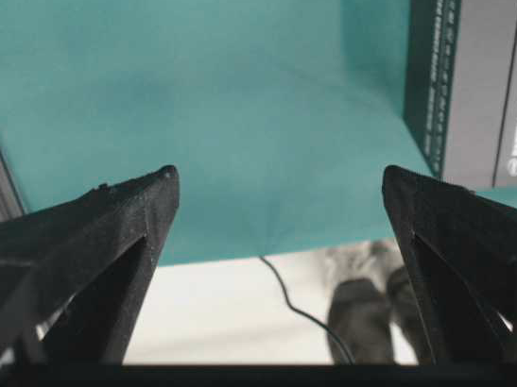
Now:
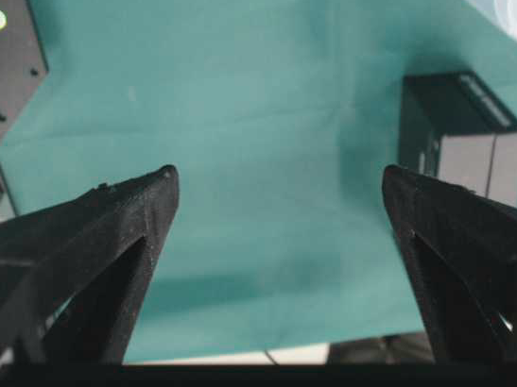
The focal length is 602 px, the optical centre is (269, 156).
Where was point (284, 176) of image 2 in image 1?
[280, 41]
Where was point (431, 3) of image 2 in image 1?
out of view
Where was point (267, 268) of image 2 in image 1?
[263, 159]
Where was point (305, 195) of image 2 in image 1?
[304, 67]
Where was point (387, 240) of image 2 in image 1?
[399, 124]
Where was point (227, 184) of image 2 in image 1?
[214, 52]
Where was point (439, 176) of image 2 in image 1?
[462, 3]
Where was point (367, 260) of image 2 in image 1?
[376, 150]
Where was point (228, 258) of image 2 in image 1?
[218, 146]
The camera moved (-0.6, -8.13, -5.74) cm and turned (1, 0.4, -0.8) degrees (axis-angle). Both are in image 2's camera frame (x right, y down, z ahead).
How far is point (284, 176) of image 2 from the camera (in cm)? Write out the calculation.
Same point in image 1: (280, 41)
Lens distortion: small
Without the rotation = (280, 41) rotated by (-1, -0.4, 0.8) degrees = (277, 52)
Shift in y = 52 − 176 = -124 px
Pixels from centre = 52 − 156 = -104 px
Depth = (focal length × move down − pixels from centre × move ahead) / shift = (602 × (-8.13) − (-104) × (-5.74)) / (-124) = (-4894.26 − 596.96) / (-124) = -5491.22 / (-124) = 44.3 cm
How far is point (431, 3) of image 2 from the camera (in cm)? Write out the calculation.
Same point in image 1: out of view, so can't triangulate
Estimated depth ≈ 38.7 cm
